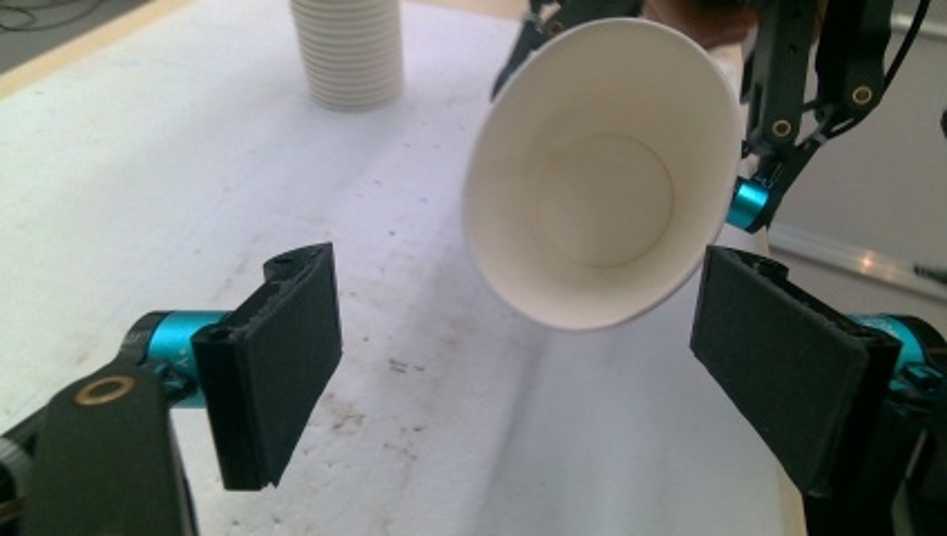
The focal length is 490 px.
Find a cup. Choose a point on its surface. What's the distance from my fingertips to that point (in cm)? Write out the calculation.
Where the fingertips would meet: pixel (515, 299), depth: about 11.4 cm
Cup: pixel (347, 27), depth: about 30.6 cm
Forward = object depth - fingertip depth = 30.6 - 11.4 = 19.2 cm
Right of the fingertips: about -9.0 cm
Down from the fingertips: about -16.0 cm
Total distance = sqrt(forward^2 + right^2 + down^2) = sqrt(19.2^2 + (-9.0)^2 + (-16.0)^2) = 26.6 cm
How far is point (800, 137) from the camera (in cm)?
15.0
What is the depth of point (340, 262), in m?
0.256
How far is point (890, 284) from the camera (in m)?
1.063
